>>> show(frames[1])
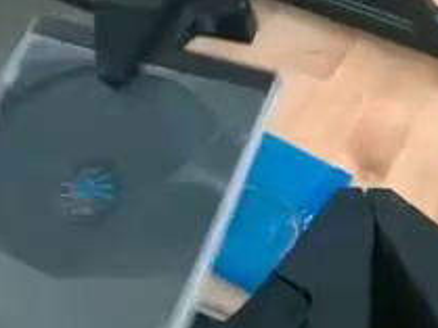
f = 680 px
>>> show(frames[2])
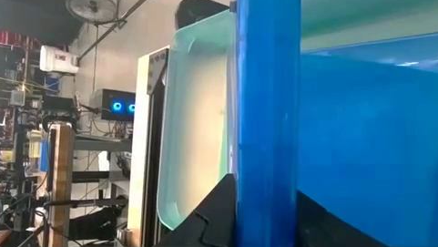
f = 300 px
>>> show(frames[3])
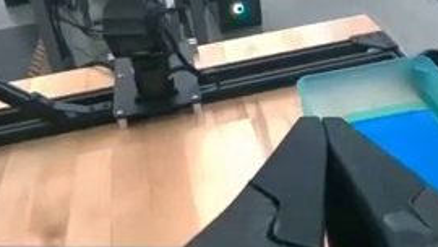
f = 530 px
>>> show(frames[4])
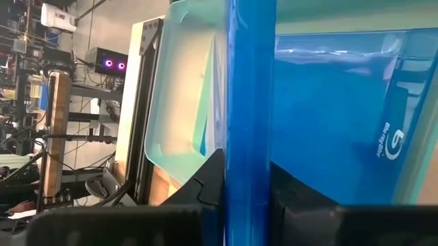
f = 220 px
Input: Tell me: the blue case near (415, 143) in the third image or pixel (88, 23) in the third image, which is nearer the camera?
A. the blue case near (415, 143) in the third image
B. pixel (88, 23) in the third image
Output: A
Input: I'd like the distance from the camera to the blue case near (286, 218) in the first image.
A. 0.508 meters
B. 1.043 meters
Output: A
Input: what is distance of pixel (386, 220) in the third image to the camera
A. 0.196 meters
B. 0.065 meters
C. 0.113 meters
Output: B
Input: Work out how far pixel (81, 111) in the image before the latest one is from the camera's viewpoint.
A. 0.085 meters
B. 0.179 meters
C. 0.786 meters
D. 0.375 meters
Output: C
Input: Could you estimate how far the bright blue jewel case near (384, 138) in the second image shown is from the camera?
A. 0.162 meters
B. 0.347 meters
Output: A
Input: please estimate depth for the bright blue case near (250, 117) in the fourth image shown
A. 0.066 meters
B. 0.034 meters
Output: A
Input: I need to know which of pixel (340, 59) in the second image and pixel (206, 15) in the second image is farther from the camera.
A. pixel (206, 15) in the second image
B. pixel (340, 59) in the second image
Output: A
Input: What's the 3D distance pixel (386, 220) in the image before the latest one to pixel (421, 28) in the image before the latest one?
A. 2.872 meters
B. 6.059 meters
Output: A
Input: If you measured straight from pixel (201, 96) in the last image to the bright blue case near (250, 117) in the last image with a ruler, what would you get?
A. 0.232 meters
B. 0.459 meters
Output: A
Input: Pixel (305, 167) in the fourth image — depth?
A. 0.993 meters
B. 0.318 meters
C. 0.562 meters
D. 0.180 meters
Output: D
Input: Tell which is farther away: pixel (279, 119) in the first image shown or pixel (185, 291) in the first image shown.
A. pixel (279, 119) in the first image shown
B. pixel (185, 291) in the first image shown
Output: A
